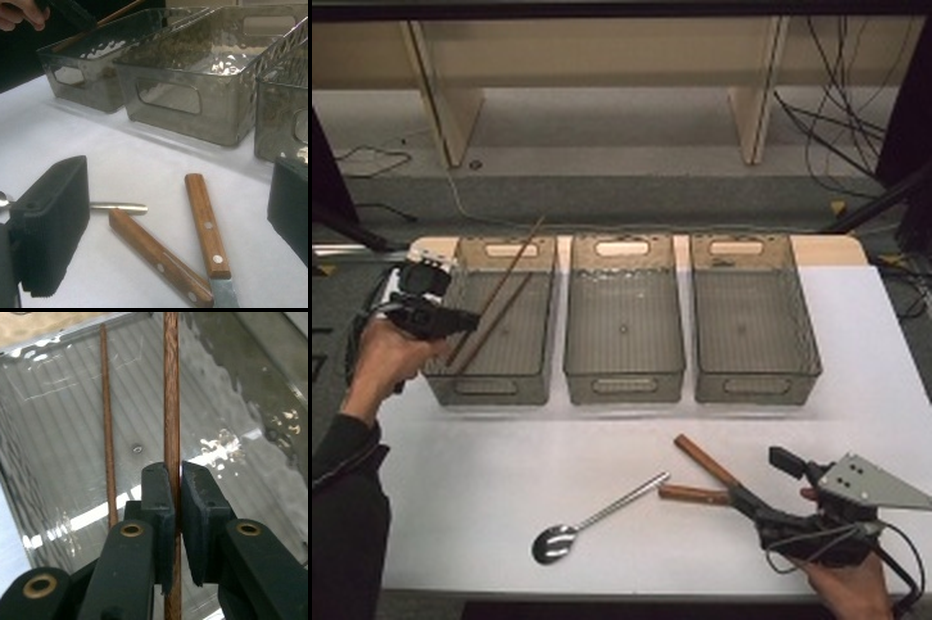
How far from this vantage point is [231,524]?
7.2 cm

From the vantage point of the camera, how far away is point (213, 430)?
222 mm

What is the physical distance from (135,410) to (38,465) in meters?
0.085

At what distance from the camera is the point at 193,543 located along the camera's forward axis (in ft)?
0.268

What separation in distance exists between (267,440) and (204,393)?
0.211ft

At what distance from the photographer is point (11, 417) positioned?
0.696ft

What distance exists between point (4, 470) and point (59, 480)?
0.073 m

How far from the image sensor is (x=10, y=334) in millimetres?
225

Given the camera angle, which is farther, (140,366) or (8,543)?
(140,366)

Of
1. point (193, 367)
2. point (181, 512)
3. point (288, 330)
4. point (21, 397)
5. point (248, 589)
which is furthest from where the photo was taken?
point (193, 367)

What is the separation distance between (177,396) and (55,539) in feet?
0.438

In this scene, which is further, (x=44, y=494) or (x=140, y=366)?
(x=140, y=366)

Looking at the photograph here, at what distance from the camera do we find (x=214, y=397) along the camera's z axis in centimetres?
23.4

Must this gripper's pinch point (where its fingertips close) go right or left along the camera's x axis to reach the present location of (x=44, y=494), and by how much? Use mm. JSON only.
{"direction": "left", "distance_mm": 85}

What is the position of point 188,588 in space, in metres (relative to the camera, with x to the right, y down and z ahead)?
(0.022, 0.079, 0.179)

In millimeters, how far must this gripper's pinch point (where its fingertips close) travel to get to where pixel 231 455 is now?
116

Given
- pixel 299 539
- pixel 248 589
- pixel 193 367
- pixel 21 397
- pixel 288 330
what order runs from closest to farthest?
pixel 248 589 → pixel 288 330 → pixel 299 539 → pixel 21 397 → pixel 193 367

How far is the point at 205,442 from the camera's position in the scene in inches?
8.58

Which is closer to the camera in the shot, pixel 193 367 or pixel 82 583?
pixel 82 583

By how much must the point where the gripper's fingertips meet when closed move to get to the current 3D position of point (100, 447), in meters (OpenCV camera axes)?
(-0.048, -0.022, 0.095)

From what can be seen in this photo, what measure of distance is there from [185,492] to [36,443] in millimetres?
156

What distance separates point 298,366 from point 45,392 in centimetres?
18.4

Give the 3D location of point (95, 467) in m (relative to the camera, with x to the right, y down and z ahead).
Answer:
(-0.043, 0.001, 0.203)

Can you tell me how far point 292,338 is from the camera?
0.562ft

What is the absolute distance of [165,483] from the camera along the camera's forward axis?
8.6cm

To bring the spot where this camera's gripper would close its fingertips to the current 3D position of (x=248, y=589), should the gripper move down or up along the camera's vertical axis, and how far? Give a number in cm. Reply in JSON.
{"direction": "down", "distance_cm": 1.8}

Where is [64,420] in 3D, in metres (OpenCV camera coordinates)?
(-0.069, -0.035, 0.215)
